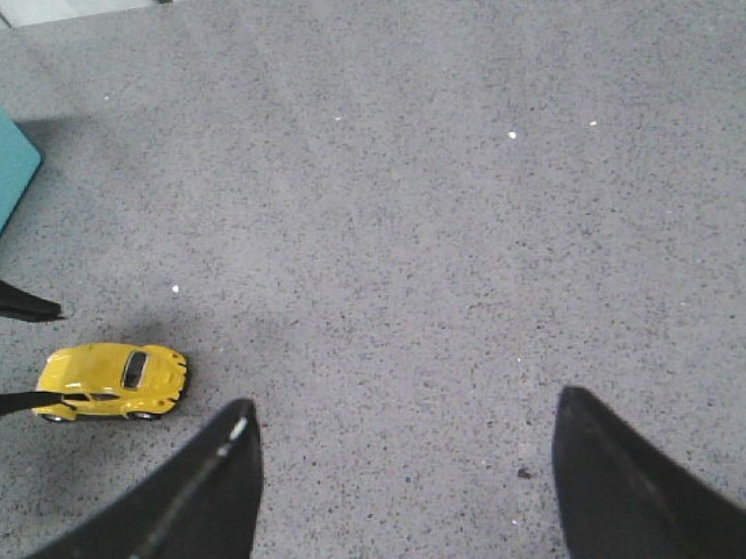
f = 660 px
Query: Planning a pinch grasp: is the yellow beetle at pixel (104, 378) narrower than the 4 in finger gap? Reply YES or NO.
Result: YES.
